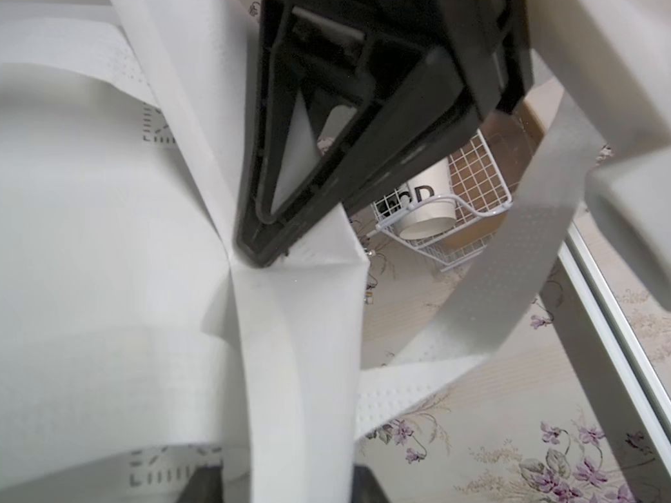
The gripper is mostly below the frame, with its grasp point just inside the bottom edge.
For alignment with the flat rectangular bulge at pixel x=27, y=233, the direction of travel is left.
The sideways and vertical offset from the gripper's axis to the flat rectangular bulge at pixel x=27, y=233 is 3.0 inches left and 1.2 inches up.
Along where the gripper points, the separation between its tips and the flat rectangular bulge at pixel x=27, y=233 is 2.2 inches.
